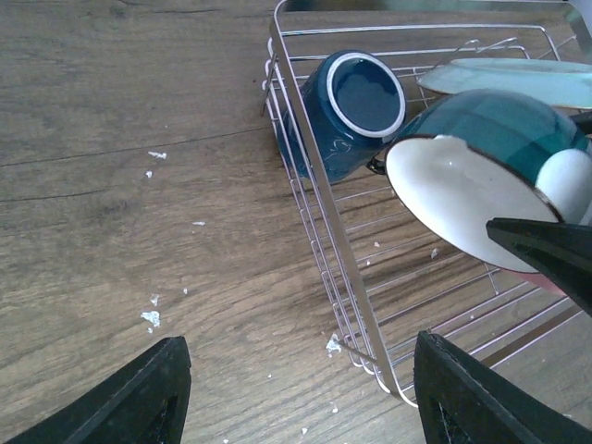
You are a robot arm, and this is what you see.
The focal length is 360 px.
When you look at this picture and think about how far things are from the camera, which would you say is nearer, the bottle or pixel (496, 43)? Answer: This photo doesn't show any bottle.
In this photo, does pixel (420, 154) lie less than 90 millimetres from the point the shot was taken from? Reply YES or NO. Answer: NO
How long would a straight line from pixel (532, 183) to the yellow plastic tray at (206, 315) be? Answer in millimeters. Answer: The camera can't see the yellow plastic tray from here.
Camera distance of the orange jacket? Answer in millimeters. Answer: I can't answer that: there isn't an orange jacket in the photo.
Give a pixel on a dark blue mug, and its distance along the optical axis in millimeters. Answer: (342, 106), 265 millimetres
